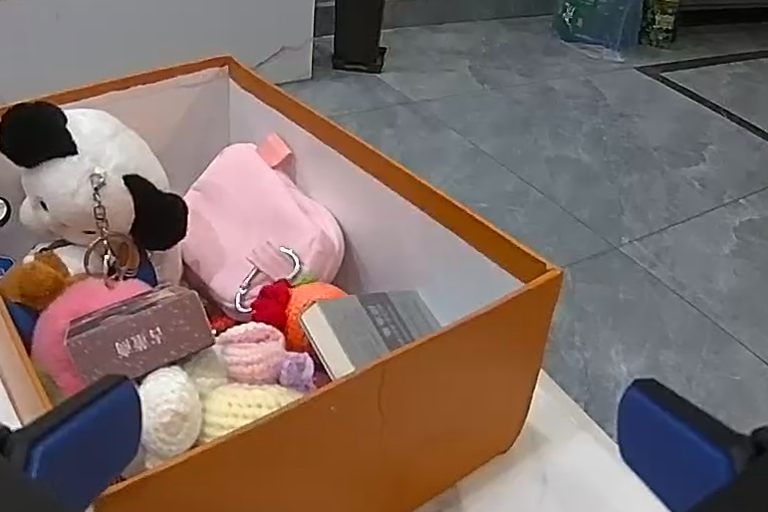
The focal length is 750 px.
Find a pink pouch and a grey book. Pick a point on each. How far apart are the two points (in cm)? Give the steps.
Pink pouch: at (254, 230), depth ~ 43.1 cm
Grey book: at (348, 329), depth ~ 34.2 cm
Difference across the image ~ 7.2 cm
Depth difference = 43.1 - 34.2 = 8.9 cm
Distance = sqrt(difference across the image**2 + depth difference**2) = sqrt(7.2**2 + 8.9**2) = 11.4 cm
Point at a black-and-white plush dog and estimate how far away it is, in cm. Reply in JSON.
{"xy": [55, 144], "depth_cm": 35.3}
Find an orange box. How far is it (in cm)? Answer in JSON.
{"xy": [271, 500], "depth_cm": 25.5}
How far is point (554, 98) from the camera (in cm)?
181.8
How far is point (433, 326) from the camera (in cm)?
38.8
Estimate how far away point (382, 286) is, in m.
0.424
